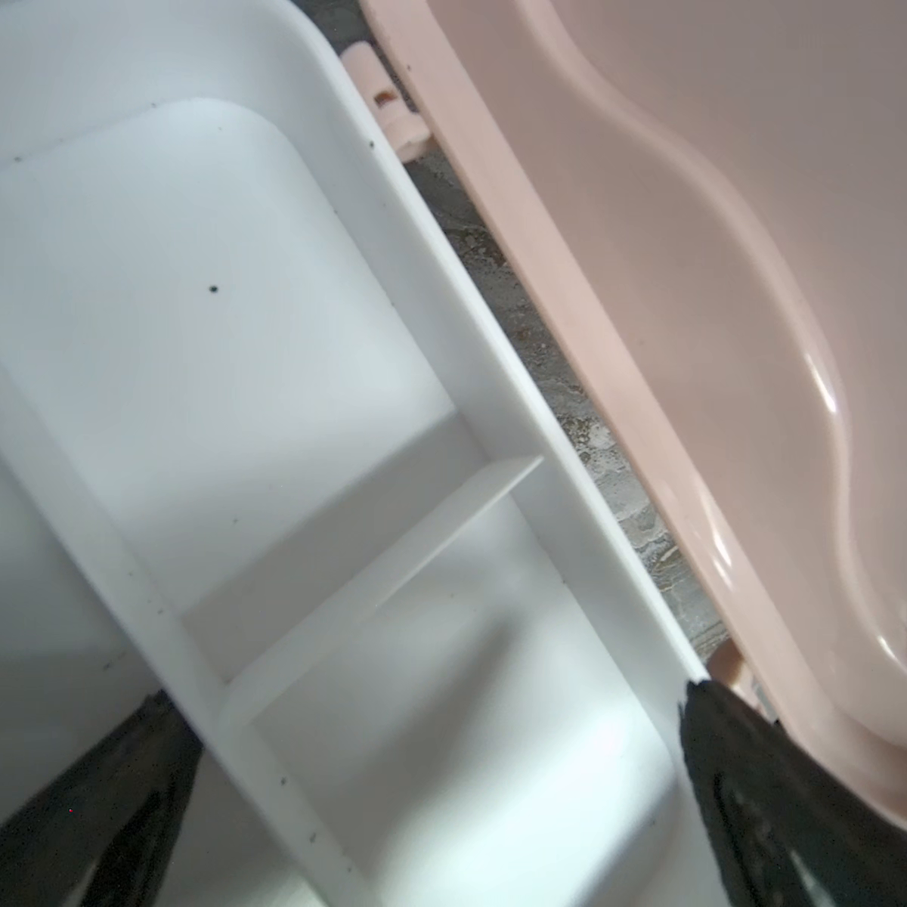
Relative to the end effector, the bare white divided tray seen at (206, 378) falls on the left.
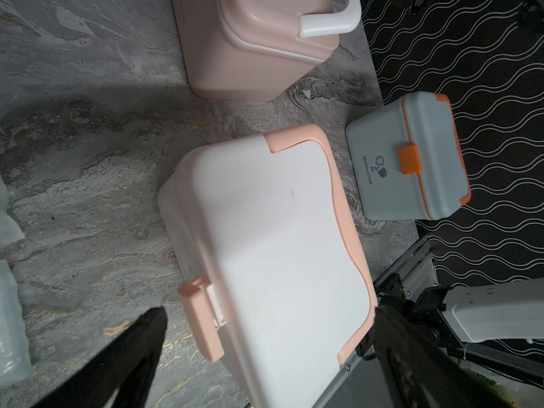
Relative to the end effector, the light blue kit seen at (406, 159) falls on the right.
